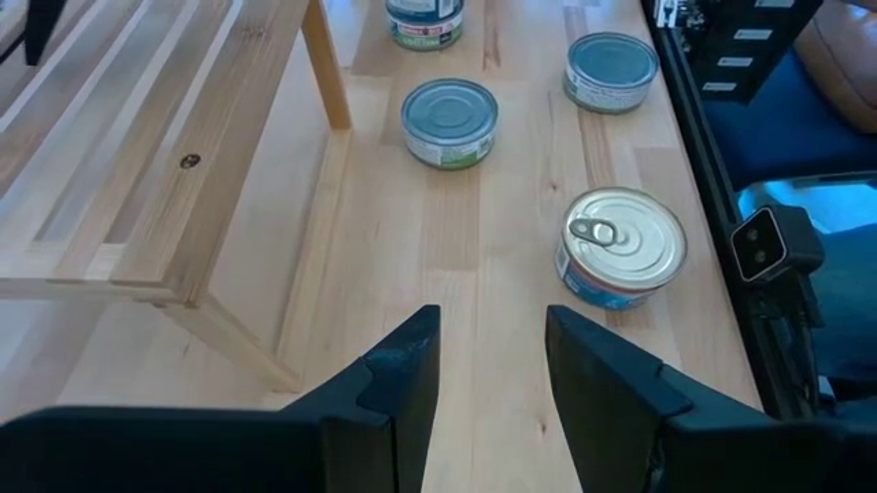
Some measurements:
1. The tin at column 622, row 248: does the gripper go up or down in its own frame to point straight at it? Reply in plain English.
In gripper coordinates, the vertical direction toward the tin at column 622, row 248 is down.
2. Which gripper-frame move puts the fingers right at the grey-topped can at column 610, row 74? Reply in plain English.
Using the gripper's own axes, the move from the fingertips to the grey-topped can at column 610, row 74 is 5.8 inches to the right, 2.7 inches up and 13.8 inches forward.
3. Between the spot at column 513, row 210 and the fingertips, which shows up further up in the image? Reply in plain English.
The spot at column 513, row 210 is further up in the image.
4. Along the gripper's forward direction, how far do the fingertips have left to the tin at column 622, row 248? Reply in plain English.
The approach-axis offset between the TCP and the tin at column 622, row 248 is 7.6 inches.
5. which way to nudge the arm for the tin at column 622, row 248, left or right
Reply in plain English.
Measured against the claw, the tin at column 622, row 248 lies right.
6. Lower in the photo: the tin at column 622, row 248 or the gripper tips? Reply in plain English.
In the photo, the gripper tips appear lower than the tin at column 622, row 248.
